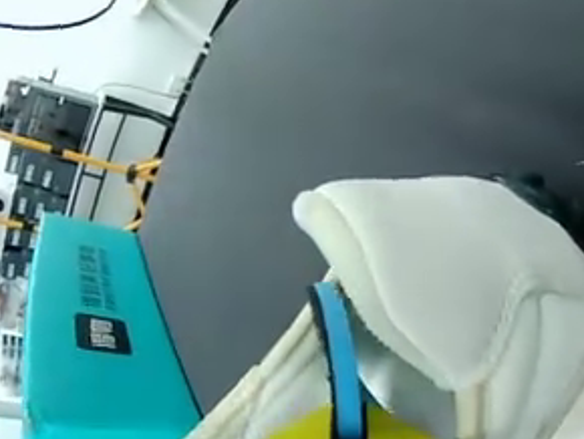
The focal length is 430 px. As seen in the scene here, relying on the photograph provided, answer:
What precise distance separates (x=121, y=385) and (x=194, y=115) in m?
0.353

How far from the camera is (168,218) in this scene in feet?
1.714

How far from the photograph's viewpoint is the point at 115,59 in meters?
2.625

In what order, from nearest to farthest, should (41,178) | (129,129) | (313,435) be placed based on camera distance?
(313,435) → (41,178) → (129,129)

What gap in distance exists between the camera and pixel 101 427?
27.5 cm

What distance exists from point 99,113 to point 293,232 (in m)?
2.444

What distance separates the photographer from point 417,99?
0.224m

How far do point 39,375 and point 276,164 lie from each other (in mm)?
264

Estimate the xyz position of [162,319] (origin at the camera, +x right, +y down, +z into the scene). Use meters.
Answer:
(-0.149, 0.110, 0.456)

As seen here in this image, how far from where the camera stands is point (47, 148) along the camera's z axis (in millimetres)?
2056

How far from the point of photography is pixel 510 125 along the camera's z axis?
0.172 meters

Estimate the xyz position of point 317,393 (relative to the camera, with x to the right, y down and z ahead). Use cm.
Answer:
(0.7, 5.5, 12.6)

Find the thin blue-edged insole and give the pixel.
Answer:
(335, 367)

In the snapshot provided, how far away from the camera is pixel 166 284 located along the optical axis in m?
0.474

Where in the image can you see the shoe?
(478, 317)

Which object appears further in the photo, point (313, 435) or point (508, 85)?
point (508, 85)

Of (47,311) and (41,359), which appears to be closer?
(41,359)

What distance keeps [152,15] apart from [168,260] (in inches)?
107.15

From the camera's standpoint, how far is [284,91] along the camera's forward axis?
352mm
